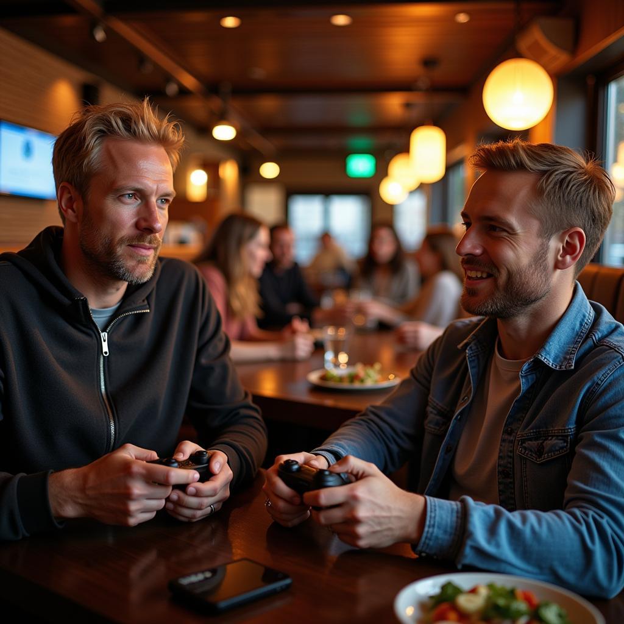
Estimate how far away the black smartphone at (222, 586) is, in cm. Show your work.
Opposite edges: (176, 601), (280, 571)
Physical span across the view ≈ 15.3 cm
Apparent span = sqrt((280 - 176)^2 + (601 - 571)^2) = 108 px
Focal length ≈ 670 px
Distance = focal length * physical span / apparent span = 670 * 15.3 / 108 = 94.9 cm
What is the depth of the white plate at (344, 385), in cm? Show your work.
Opposite edges: (306, 378), (396, 385)
Physical span across the view ≈ 30.9 cm
Apparent span = sqrt((396 - 306)^2 + (385 - 378)^2) = 90 px
Distance = focal length * physical span / apparent span = 670 * 30.9 / 90 = 230.0 cm
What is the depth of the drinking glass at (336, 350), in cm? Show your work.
Opposite edges: (333, 326), (334, 369)
Physical span across the view ≈ 16.9 cm
Apparent span = sqrt((334 - 333)^2 + (369 - 326)^2) = 43 px
Distance = focal length * physical span / apparent span = 670 * 16.9 / 43 = 263.3 cm
